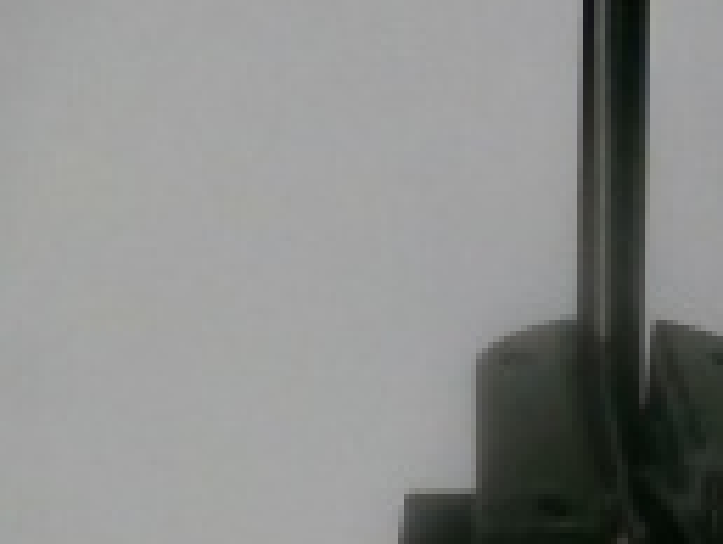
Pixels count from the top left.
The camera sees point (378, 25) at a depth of 25 centimetres.
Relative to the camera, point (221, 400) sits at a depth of 22 centimetres.
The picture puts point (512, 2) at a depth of 23 centimetres.
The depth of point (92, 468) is 23 centimetres.
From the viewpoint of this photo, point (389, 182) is 23 centimetres away.
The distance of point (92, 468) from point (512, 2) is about 12 centimetres.
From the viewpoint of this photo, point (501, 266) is 20 centimetres away.
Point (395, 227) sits 22 centimetres from the camera.
